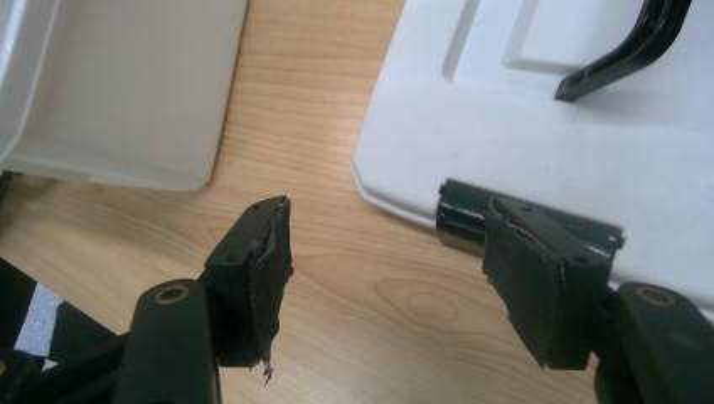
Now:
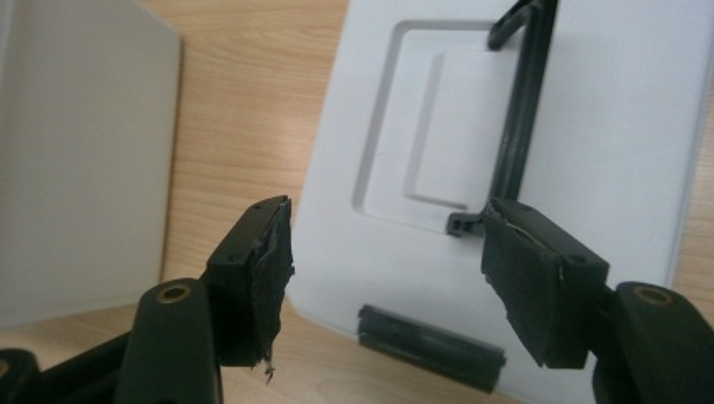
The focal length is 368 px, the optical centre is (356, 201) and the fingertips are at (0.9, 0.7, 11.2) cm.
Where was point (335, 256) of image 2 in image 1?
[418, 128]
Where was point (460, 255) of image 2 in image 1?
[573, 121]
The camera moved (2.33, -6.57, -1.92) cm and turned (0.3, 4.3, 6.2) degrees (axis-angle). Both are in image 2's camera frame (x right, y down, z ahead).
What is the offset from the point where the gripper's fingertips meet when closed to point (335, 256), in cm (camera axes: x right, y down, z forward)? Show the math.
Match in image 1: (418, 128)
Lens distortion: small
Corrected for the turn = (418, 128) rotated by (-0.3, -4.3, -6.2) degrees = (382, 126)
Disparity in y = 126 - 256 = -130 px
Pixels from centre = 126 - 201 = -75 px
Depth = (focal length · move down - pixels from centre · move ahead) / disparity = (368 · (-6.57) - (-75) · (-1.92)) / (-130) = (-2417.76 - 144) / (-130) = -2561.76 / (-130) = 19.7 cm
Right of the camera = (x - centre x) · depth / focal length = (335 - 356) · 19.7 / 368 = -1.1 cm
Down from the camera = (y - centre y) · depth / focal length = (256 - 201) · 19.7 / 368 = 2.9 cm
From the fingertips = (right, down, depth) - fingertips = (-1.1, 2.9, 19.7) - (0.9, 0.7, 11.2) = (-2.0, 2.2, 8.5) cm
Between the fingers? no
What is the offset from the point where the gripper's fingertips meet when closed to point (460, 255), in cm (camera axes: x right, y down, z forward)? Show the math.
Match in image 1: (573, 121)
Lens distortion: small
Corrected for the turn = (573, 121) rotated by (-0.3, -4.3, -6.2) degrees = (528, 105)
Disparity in y = 105 - 255 = -150 px
Pixels from centre = 105 - 201 = -96 px
Depth = (focal length · move down - pixels from centre · move ahead) / disparity = (368 · (-6.57) - (-96) · (-1.92)) / (-150) = (-2417.76 - 184.32) / (-150) = -2602.08 / (-150) = 17.3 cm
Right of the camera = (x - centre x) · depth / focal length = (460 - 356) · 17.3 / 368 = 4.9 cm
Down from the camera = (y - centre y) · depth / focal length = (255 - 201) · 17.3 / 368 = 2.5 cm
From the fingertips = (right, down, depth) - fingertips = (4.9, 2.5, 17.3) - (0.9, 0.7, 11.2) = (4.0, 1.8, 6.1) cm
Between the fingers? no
